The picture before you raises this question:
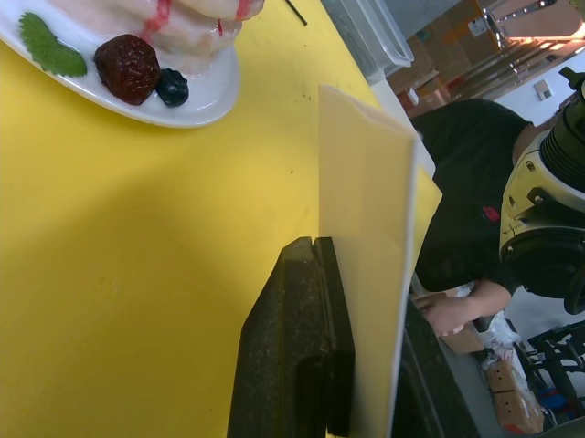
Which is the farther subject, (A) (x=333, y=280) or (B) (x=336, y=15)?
(B) (x=336, y=15)

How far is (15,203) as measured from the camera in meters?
0.09

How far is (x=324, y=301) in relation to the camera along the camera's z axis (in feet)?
0.20

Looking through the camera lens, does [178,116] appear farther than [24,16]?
Yes

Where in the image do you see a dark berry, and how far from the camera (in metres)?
(171, 87), 0.123 metres

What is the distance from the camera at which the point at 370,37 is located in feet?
1.38

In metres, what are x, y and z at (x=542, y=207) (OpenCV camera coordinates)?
(0.139, -0.007, 0.198)

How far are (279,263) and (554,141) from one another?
0.600 ft

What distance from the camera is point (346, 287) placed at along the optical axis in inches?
2.43

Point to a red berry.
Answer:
(129, 67)

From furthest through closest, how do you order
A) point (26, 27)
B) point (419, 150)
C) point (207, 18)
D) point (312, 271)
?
point (207, 18) > point (26, 27) > point (312, 271) > point (419, 150)

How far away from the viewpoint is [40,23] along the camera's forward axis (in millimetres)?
100

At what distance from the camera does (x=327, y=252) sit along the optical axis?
0.237ft

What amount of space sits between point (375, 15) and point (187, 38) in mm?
382

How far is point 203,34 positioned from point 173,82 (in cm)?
2.1

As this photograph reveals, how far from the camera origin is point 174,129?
13.7 cm

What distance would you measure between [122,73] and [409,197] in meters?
0.10

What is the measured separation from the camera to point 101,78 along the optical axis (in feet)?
0.36

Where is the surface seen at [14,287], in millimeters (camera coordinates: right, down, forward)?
(-61, 15, 79)

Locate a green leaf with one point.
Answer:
[50,46]
